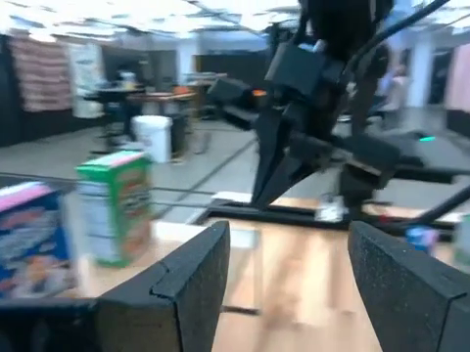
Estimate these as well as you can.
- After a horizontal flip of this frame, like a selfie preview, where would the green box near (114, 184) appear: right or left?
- Right.
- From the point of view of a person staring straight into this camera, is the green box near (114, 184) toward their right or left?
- Right.
